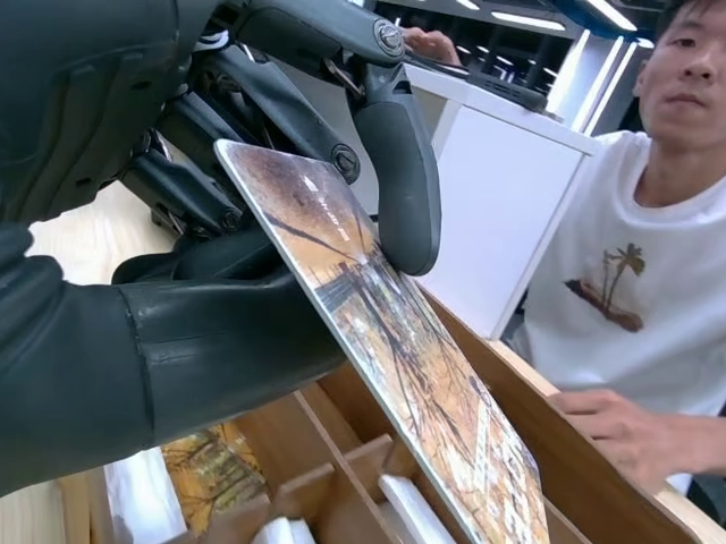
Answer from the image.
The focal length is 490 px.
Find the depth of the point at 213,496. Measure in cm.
Somewhere near 21.4 cm.

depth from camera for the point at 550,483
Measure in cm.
Looks like 18.9 cm.

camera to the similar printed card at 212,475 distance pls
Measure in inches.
Close to 8.8 in.

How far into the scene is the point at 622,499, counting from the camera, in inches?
It's roughly 6.6 in from the lens.

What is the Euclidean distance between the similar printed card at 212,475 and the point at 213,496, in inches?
Looks like 0.4 in.

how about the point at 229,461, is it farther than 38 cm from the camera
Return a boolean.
false

